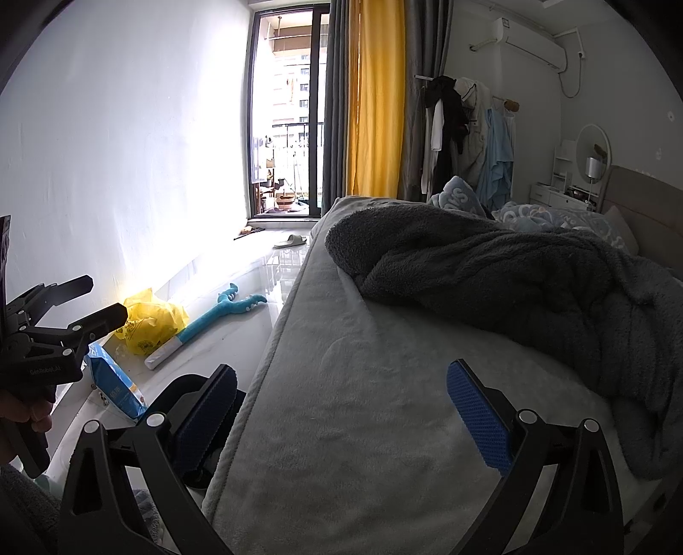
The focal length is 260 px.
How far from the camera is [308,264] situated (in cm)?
59.5

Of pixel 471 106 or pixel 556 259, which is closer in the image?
pixel 556 259

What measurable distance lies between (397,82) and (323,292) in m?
1.95

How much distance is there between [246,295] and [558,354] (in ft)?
4.26

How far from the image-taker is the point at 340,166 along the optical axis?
1.84 m

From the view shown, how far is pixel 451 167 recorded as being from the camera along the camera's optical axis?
64.43 inches

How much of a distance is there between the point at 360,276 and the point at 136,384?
0.92 m

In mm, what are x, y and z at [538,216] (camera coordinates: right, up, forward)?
(724, 264, 735)

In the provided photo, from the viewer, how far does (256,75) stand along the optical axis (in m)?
1.73

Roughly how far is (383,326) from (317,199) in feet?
7.11

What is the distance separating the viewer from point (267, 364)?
30.9 centimetres

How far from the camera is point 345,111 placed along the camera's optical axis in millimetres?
1622

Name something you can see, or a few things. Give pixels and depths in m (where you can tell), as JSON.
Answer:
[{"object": "grey bed cover", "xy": [342, 427], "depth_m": 0.220}, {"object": "blue packet", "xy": [115, 387]}, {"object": "dark fleece blanket", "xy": [512, 282], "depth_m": 0.337}]

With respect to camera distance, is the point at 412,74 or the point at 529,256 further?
the point at 412,74

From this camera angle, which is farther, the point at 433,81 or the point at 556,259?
the point at 433,81

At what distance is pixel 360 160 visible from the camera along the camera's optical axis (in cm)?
184.1

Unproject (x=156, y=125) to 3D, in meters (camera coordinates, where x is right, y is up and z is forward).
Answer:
(-0.931, 0.819, 0.879)

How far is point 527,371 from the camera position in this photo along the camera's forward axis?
0.29 metres
